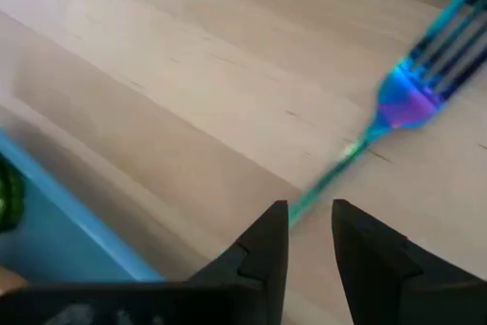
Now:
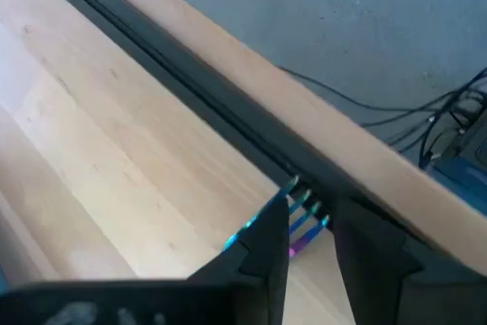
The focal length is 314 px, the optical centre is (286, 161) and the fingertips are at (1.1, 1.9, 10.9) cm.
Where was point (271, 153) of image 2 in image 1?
out of view
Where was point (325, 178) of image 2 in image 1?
out of view
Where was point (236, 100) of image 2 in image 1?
out of view
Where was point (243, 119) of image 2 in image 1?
out of view
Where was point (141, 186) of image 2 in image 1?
[242, 62]
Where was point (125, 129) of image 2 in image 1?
[202, 4]
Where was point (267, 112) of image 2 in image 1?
out of view
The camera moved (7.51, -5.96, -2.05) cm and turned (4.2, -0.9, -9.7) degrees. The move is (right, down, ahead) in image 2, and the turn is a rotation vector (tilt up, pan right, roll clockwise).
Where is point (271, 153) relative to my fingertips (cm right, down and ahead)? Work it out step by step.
Match in image 1: out of view, so can't triangulate
Estimated depth ≈ 14.0 cm
Right of the camera = (x - centre x) · depth / focal length = (271 - 286) · 14.0 / 314 = -0.7 cm
Down from the camera = (y - centre y) · depth / focal length = (153 - 161) · 14.0 / 314 = -0.4 cm
Offset = (right, down, depth) - fingertips = (-0.7, -0.4, 14.0) - (1.1, 1.9, 10.9) = (-1.8, -2.3, 3.1) cm
Between the fingers? no
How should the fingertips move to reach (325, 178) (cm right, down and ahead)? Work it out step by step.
Match in image 1: out of view, so can't triangulate
Estimated depth ≈ 12.9 cm
Right of the camera = (x - centre x) · depth / focal length = (325 - 286) · 12.9 / 314 = 1.6 cm
Down from the camera = (y - centre y) · depth / focal length = (178 - 161) · 12.9 / 314 = 0.7 cm
Offset = (right, down, depth) - fingertips = (1.6, 0.7, 12.9) - (1.1, 1.9, 10.9) = (0.5, -1.2, 2.0) cm
Between the fingers? no
